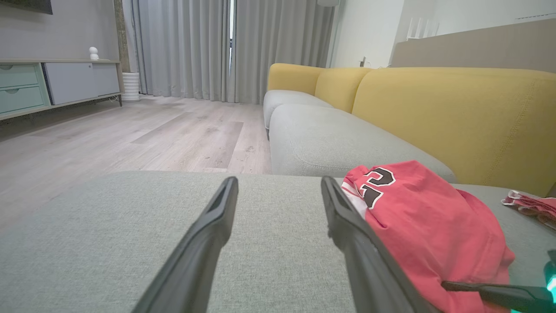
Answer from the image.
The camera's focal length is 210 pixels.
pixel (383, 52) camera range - 177.0 cm.
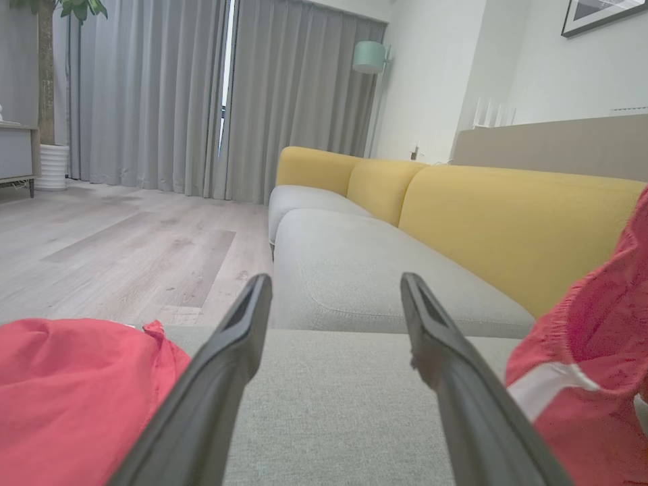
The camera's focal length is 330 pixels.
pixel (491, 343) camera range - 48.3 cm.
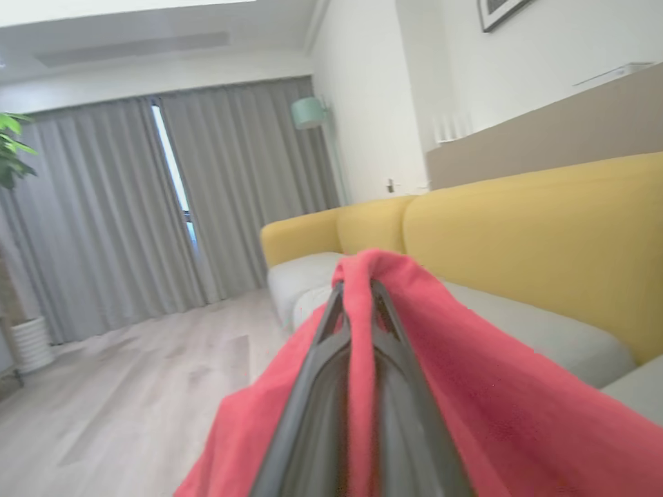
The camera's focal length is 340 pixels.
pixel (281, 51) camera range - 340.4 cm.
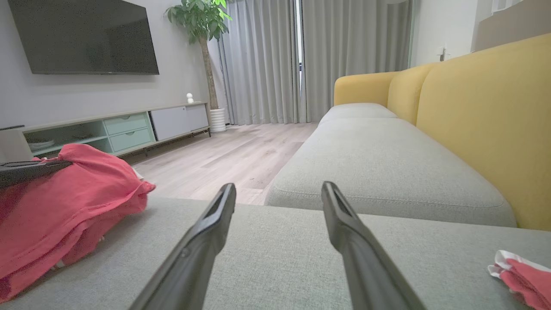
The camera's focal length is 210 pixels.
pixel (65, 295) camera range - 22.9 cm.
